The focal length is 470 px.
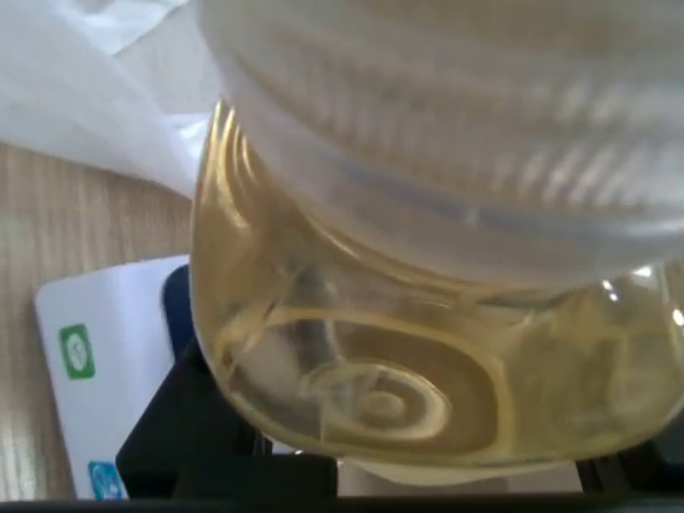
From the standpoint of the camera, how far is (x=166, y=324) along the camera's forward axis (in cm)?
14.3

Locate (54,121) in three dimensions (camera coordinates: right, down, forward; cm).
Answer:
(-9.5, -4.5, 15.9)

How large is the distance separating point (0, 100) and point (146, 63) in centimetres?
7.7

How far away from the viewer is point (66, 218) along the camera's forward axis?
18.1 centimetres

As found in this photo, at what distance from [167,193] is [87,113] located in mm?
63

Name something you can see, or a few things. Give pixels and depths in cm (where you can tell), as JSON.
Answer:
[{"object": "bottle", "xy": [452, 328]}, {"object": "scanner", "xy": [103, 378], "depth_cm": 14.6}]

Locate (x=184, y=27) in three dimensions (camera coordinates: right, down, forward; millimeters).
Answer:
(-78, -114, 235)

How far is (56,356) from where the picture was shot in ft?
0.514

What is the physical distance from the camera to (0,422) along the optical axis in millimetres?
154

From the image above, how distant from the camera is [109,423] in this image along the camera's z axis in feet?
0.482

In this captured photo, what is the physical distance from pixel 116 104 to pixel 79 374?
0.282 ft

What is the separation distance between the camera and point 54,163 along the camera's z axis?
0.181 m

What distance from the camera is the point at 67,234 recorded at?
18.0 centimetres

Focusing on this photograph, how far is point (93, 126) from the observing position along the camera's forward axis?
160 millimetres
